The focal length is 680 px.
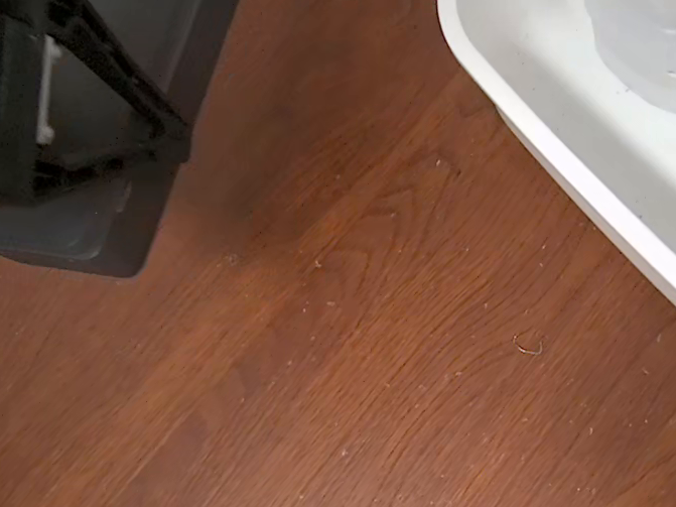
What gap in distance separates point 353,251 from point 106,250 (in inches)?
4.21

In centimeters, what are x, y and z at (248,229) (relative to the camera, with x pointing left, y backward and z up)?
(4.0, -36.0, 1.0)

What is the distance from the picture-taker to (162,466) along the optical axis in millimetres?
330

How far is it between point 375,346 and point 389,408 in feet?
0.09

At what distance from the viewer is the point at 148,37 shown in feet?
0.97

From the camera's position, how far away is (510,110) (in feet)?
0.79

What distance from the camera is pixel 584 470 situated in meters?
0.25

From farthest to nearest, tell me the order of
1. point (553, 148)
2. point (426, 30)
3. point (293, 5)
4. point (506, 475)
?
point (293, 5)
point (426, 30)
point (506, 475)
point (553, 148)

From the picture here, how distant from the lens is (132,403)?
349 millimetres

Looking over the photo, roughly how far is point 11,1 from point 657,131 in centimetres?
23.8

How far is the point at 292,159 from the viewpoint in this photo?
0.37 metres

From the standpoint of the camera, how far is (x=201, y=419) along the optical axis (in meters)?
0.33

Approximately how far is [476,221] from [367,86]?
0.317ft

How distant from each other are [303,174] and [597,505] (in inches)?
8.14

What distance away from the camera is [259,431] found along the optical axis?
31.6 cm

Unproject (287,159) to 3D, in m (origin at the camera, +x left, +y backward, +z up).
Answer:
(0.021, -0.367, 0.043)

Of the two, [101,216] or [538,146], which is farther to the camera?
[101,216]

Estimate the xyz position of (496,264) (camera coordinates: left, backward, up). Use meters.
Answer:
(-0.071, -0.299, -0.005)

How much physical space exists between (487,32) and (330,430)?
0.571ft

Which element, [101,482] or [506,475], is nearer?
[506,475]

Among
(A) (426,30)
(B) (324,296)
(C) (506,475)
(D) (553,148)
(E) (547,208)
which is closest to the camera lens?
(D) (553,148)

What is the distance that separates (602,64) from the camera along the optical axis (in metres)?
0.31

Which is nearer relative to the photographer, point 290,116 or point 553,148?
point 553,148
